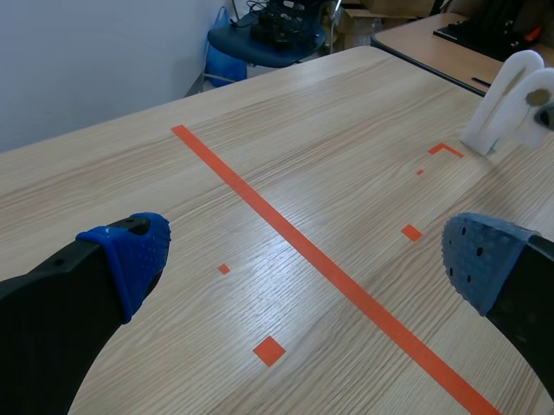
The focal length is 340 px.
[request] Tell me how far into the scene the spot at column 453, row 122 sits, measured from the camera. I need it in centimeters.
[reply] 57.4 centimeters
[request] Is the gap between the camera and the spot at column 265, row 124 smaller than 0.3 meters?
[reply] no
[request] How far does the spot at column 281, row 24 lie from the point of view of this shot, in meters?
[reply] 1.461 meters
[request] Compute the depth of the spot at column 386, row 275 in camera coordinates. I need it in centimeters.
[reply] 34.7 centimeters
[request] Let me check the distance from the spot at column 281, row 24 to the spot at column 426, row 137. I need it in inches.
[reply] 46.6 inches
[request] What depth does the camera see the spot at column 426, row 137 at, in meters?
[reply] 0.533 meters
